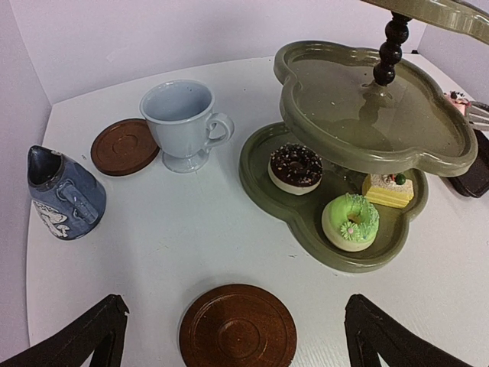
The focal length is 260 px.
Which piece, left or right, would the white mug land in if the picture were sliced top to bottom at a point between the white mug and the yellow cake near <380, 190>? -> left
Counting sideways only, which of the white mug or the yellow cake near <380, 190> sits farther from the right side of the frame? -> the white mug
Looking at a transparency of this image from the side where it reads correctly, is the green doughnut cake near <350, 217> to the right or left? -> right
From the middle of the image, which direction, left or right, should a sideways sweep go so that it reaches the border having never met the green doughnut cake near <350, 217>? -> left
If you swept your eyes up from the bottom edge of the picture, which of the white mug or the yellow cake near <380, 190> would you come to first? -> the yellow cake
